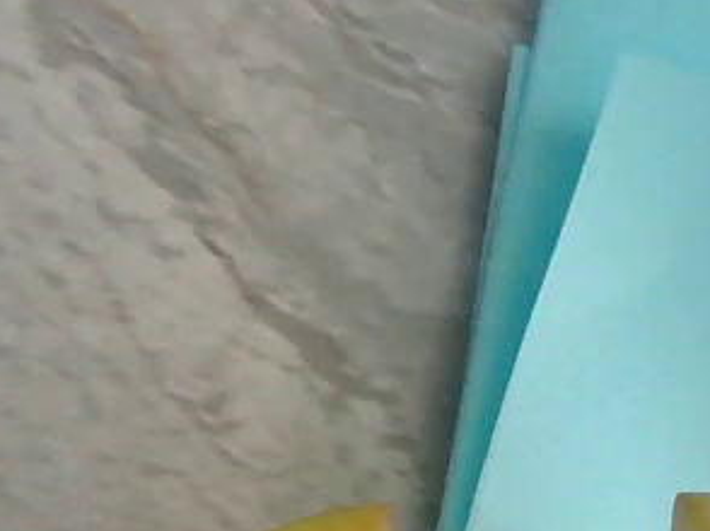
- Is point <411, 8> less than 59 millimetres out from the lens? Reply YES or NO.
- NO
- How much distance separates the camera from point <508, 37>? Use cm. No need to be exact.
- I'd say 12 centimetres.
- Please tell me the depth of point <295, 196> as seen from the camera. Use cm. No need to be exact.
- Maybe 11 centimetres.
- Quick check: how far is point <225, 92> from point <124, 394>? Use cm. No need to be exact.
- The distance is about 4 centimetres.
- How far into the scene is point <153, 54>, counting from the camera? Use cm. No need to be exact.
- 11 centimetres from the camera.
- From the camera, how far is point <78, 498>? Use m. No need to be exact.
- Looks like 0.11 metres.
